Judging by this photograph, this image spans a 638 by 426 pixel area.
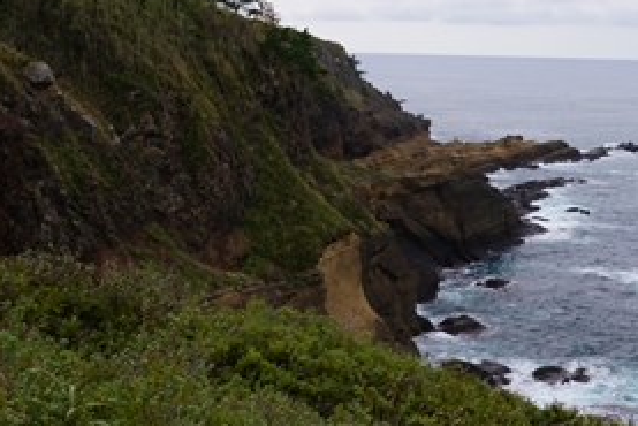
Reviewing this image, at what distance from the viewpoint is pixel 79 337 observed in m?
10.4

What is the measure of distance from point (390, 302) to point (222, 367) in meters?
28.3

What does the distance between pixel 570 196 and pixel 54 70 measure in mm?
53773

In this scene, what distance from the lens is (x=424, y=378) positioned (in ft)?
43.3

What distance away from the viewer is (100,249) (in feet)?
86.5

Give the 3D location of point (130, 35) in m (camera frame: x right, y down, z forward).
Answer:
(-7.56, -7.31, 33.52)

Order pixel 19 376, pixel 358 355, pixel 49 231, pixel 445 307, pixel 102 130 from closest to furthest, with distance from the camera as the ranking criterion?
pixel 19 376 → pixel 358 355 → pixel 49 231 → pixel 102 130 → pixel 445 307

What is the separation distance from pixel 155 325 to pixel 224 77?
28036mm

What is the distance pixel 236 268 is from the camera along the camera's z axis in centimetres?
3135

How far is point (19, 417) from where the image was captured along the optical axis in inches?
195

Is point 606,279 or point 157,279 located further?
point 606,279

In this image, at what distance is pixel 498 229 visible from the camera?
57534 millimetres

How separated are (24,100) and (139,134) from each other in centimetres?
498

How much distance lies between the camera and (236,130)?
36.1 metres

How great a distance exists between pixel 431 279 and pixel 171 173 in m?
22.8

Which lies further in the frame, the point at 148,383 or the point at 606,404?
the point at 606,404

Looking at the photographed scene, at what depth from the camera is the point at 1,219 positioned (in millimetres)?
23261

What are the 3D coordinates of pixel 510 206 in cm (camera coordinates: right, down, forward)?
(1433, -51, 5883)

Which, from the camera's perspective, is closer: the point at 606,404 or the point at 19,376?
the point at 19,376

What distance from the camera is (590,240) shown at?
5822 centimetres

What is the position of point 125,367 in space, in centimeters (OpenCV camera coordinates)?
(-166, 133, 766)

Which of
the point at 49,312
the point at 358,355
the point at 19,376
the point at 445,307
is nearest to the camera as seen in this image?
the point at 19,376

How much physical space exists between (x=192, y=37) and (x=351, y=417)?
29.7 metres
